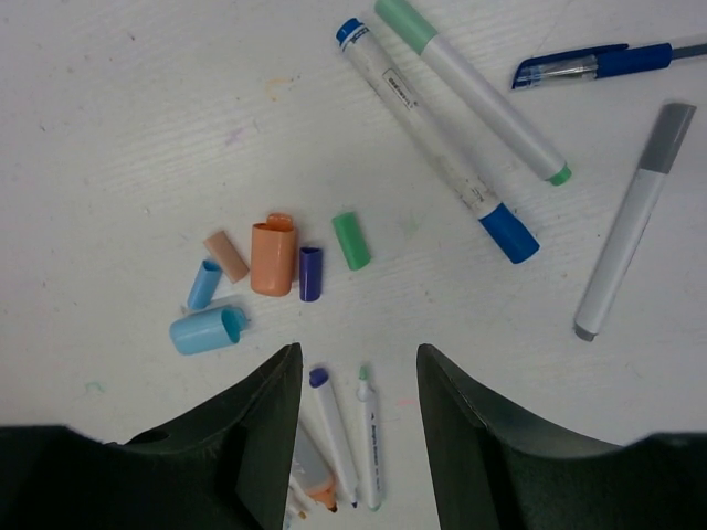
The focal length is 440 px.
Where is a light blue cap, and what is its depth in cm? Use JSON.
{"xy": [210, 330], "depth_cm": 26.0}
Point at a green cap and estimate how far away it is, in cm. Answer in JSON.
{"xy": [415, 41], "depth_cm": 19.7}
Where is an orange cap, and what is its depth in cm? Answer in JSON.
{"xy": [273, 245], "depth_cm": 23.5}
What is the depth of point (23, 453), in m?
0.033
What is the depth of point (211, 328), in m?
0.259
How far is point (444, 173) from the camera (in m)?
0.214
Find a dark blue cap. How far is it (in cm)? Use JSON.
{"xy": [516, 242], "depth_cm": 21.7}
